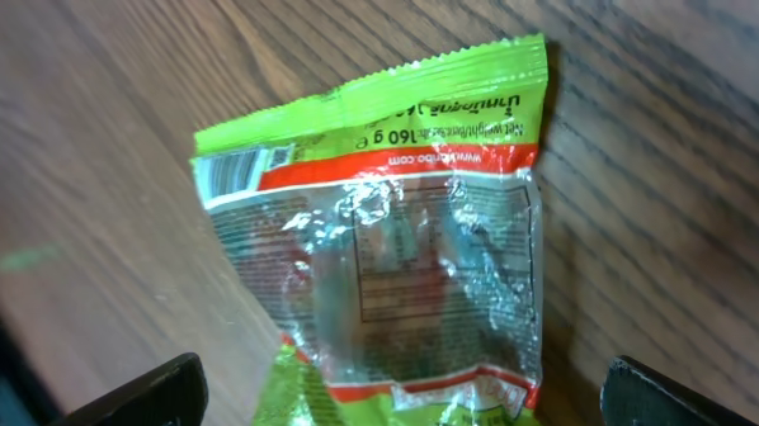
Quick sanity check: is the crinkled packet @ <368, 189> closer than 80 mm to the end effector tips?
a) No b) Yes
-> b)
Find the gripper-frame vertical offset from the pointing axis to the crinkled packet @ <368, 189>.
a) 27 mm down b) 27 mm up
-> b)
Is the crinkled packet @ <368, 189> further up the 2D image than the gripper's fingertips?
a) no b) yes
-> b)
